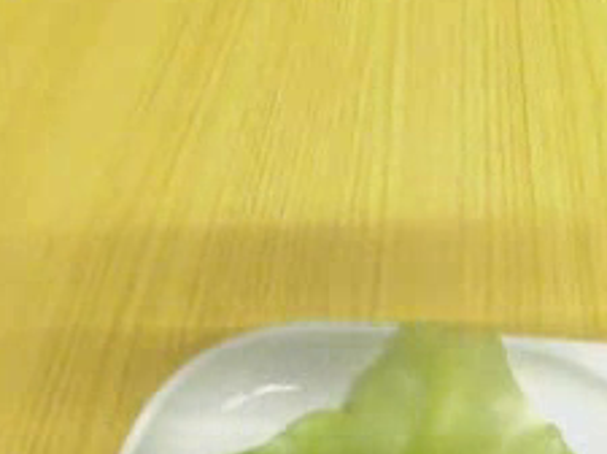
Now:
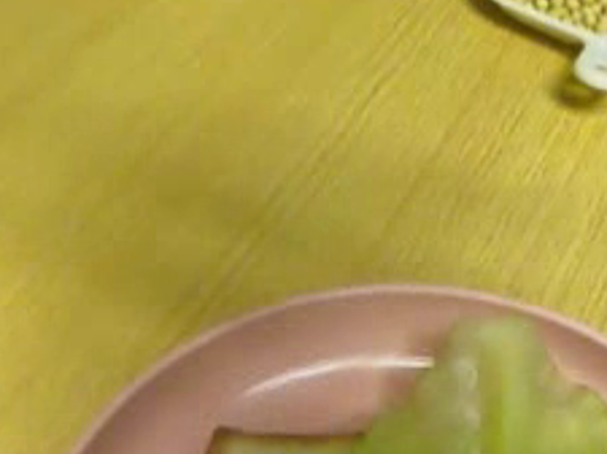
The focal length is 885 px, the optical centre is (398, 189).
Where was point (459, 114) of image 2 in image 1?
out of view
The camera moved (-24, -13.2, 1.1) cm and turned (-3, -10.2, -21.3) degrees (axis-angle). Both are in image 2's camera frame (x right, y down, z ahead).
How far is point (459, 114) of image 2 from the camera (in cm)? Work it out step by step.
In image 1: out of view, so can't triangulate
Depth ~ 36.4 cm
